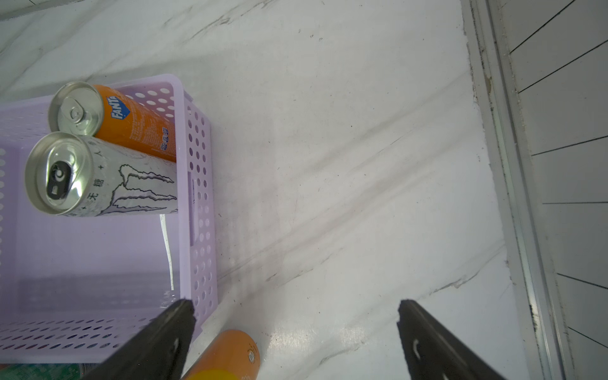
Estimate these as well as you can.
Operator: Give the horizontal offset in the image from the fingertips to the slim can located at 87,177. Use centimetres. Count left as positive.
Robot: 14.3
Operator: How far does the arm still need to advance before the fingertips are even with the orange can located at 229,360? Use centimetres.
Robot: 5.3
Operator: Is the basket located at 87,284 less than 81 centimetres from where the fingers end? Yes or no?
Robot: Yes
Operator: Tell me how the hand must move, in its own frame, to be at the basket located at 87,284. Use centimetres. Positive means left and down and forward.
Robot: [29.3, 15.4, 14.5]
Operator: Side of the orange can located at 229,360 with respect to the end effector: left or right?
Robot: left
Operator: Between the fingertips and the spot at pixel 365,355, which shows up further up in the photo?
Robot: The fingertips
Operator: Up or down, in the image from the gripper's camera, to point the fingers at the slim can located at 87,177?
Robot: up
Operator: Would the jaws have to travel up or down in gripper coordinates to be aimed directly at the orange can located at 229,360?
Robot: down
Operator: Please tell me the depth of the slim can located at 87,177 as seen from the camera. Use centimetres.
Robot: 14.5
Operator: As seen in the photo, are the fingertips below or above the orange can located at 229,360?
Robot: Above
